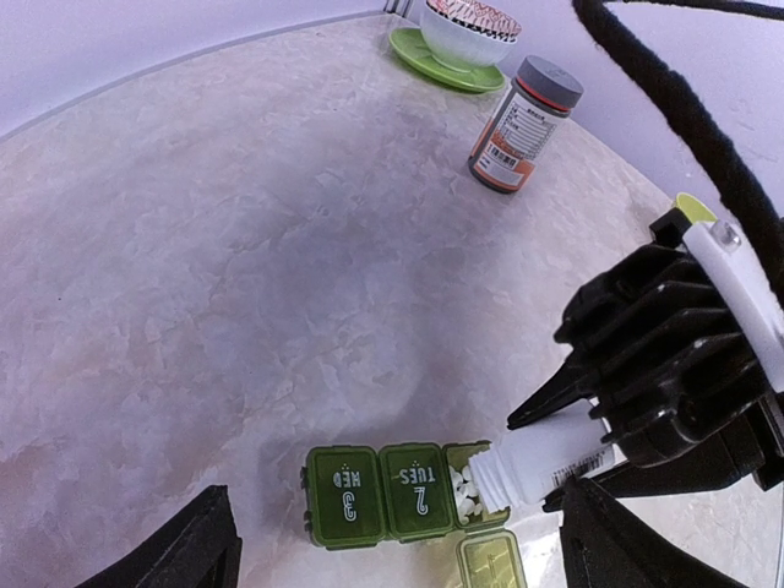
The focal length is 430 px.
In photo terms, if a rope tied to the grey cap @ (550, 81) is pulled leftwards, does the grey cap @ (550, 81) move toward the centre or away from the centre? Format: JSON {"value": "toward the centre"}
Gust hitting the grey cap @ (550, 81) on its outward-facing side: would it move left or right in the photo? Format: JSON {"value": "left"}
